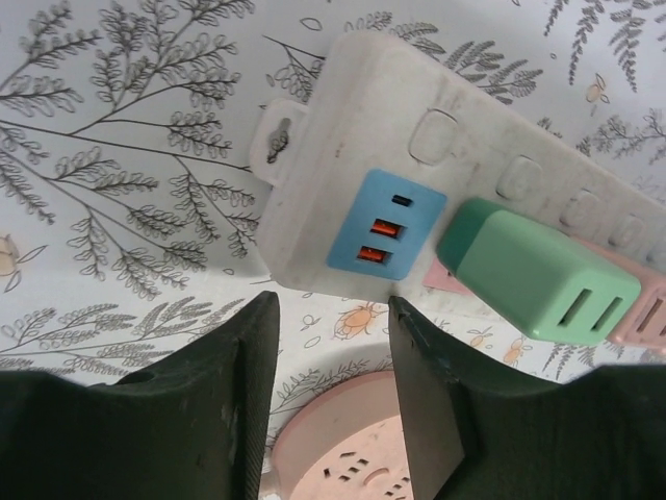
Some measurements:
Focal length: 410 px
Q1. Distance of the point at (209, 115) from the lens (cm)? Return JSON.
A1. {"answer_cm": 12.2}

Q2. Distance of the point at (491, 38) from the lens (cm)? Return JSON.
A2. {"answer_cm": 14.5}

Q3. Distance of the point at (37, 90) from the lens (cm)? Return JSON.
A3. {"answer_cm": 10.3}

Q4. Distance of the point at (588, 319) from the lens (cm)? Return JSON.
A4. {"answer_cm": 11.5}

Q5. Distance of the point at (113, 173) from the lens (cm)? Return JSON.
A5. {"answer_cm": 12.0}

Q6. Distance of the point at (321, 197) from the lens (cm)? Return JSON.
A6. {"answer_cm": 11.3}

